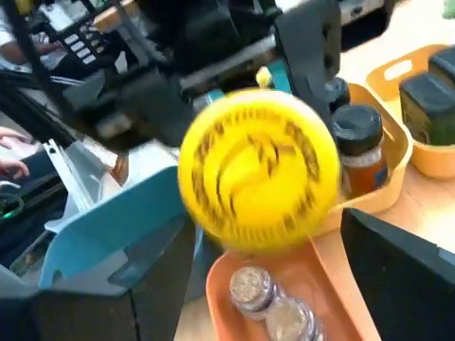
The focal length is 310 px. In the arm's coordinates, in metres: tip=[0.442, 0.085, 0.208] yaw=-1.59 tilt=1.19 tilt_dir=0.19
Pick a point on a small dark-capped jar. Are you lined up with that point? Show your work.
Small dark-capped jar: pixel (256, 292)
Where the gripper would land if it went straight down: (272, 223)
Offset right in the picture ≈ -0.078 m
Offset up in the picture ≈ 0.049 m, ignoring height (the point only appears below the landing spot because of the viewpoint)
Picture right, in the arm's axes = (cos(yaw), sin(yaw)) = (cos(-1.59), sin(-1.59)) = (-0.019, -1.000)
Picture up, in the arm's axes = (-sin(yaw), cos(yaw)) = (1.000, -0.019)
Move = offset right × picture right + offset up × picture up = -0.078 × (-0.019, -1.000) + 0.049 × (1.000, -0.019) = (0.050, 0.077) m
Goal = tip + move = (0.442, 0.085) + (0.050, 0.077) = (0.492, 0.162) m
Length of the move = √(0.050² + 0.077²) = 0.092 m
Lined up (within 0.02 m)? 0.092 ≥ 0.02, so no
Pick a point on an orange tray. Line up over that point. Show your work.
Orange tray: pixel (296, 266)
Where the gripper would land if it went straight down: (272, 223)
Offset right in the picture ≈ -0.053 m, ignoring height (the point only appears right of the landing spot because of the viewpoint)
Offset up in the picture ≈ 0.087 m, ignoring height (the point only appears below the landing spot because of the viewpoint)
Picture right, in the arm's axes = (cos(yaw), sin(yaw)) = (cos(-1.59), sin(-1.59)) = (-0.019, -1.000)
Picture up, in the arm's axes = (-sin(yaw), cos(yaw)) = (1.000, -0.019)
Move = offset right × picture right + offset up × picture up = -0.053 × (-0.019, -1.000) + 0.087 × (1.000, -0.019) = (0.088, 0.051) m
Goal = tip + move = (0.442, 0.085) + (0.088, 0.051) = (0.530, 0.136) m
Length of the move = √(0.088² + 0.051²) = 0.102 m
Lined up before moving (within 0.02 m)? 0.102 ≥ 0.02, so no
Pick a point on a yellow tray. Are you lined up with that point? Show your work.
Yellow tray: pixel (445, 161)
Where the gripper would land if it went straight down: (272, 223)
Offset right in the picture ≈ 0.108 m
Offset up in the picture ≈ 0.144 m
Picture right, in the arm's axes = (cos(yaw), sin(yaw)) = (cos(-1.59), sin(-1.59)) = (-0.019, -1.000)
Picture up, in the arm's axes = (-sin(yaw), cos(yaw)) = (1.000, -0.019)
Move = offset right × picture right + offset up × picture up = 0.108 × (-0.019, -1.000) + 0.144 × (1.000, -0.019) = (0.142, -0.111) m
Goal = tip + move = (0.442, 0.085) + (0.142, -0.111) = (0.584, -0.026) m
Length of the move = √(0.142² + (-0.111)²) = 0.180 m
Lined up (within 0.02 m)? 0.180 ≥ 0.02, so no
